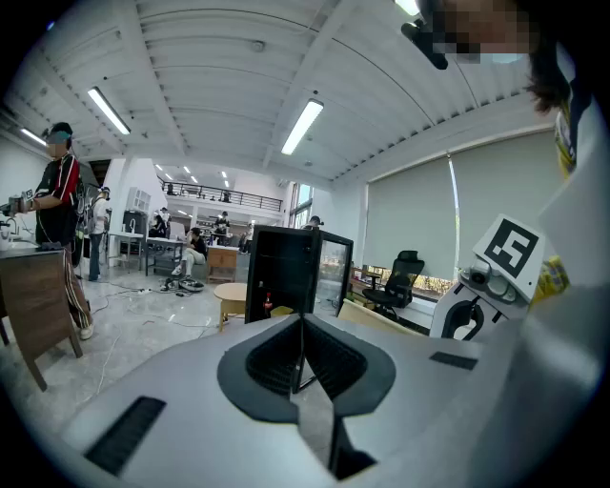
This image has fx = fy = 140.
Check which of the mini fridge and point (336, 227) is farther from the camera.
=> Point (336, 227).
Of point (333, 203) and point (365, 234), which lies nearer to the camera?
=> Closer: point (365, 234)
closer to camera: point (407, 229) or point (356, 214)?
=> Point (407, 229) is nearer the lens.
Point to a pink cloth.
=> This photo doesn't show any pink cloth.
